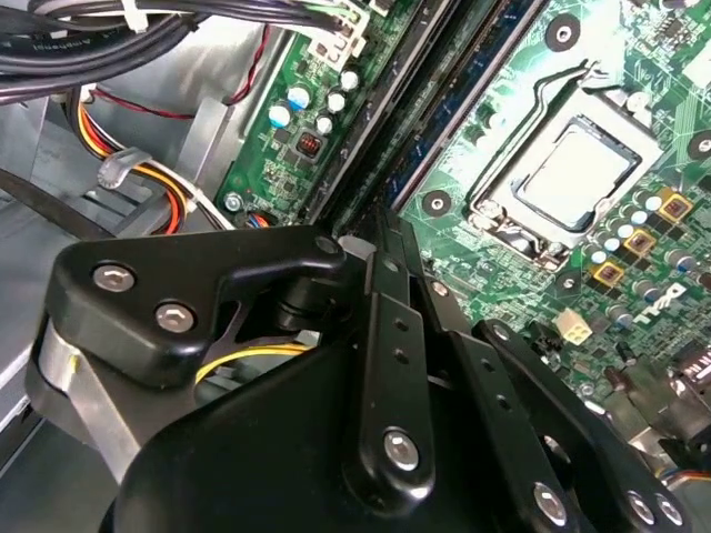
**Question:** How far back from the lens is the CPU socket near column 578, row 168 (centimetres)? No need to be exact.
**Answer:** ~17 cm

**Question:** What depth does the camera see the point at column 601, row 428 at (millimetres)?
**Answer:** ~100 mm

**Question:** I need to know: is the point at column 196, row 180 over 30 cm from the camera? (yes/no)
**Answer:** No

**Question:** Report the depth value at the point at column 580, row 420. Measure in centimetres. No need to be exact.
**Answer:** ~10 cm

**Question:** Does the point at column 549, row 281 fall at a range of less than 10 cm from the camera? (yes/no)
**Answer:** No

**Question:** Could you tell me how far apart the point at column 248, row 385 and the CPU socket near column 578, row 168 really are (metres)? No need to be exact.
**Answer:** ~0.16 m

